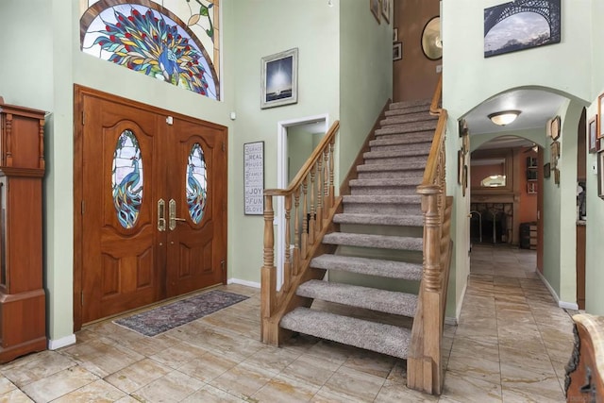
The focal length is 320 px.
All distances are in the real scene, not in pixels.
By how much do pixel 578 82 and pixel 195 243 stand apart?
13.7 feet

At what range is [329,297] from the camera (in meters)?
2.68

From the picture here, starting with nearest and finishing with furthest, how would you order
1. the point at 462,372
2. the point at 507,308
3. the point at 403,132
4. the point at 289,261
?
the point at 462,372 → the point at 289,261 → the point at 507,308 → the point at 403,132

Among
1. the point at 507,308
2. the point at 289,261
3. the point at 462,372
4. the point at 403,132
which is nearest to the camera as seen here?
the point at 462,372

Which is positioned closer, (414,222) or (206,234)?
(414,222)

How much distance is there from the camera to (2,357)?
7.69 ft

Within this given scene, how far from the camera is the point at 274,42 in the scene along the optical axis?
4.24 m

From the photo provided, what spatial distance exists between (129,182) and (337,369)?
8.88 feet

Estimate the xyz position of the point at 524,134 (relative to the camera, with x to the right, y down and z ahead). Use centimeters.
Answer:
(364, -110, 525)

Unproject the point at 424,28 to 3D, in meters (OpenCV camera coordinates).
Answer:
(2.37, -3.35, 6.21)

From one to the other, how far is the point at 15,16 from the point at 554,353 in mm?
5398

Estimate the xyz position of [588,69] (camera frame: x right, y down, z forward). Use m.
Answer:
(2.35, -1.09, 2.63)

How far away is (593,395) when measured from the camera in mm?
970

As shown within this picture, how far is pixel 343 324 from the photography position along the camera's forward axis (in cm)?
246

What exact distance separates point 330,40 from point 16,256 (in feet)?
12.1

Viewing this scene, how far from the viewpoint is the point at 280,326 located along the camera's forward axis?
103 inches

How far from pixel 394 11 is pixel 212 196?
5.43 metres

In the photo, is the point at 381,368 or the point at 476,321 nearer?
the point at 381,368

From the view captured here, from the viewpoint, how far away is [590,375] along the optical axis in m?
1.03

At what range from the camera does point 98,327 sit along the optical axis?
3.00 m

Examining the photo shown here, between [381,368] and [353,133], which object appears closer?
[381,368]

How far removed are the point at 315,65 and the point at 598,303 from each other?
139 inches

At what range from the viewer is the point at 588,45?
264 cm
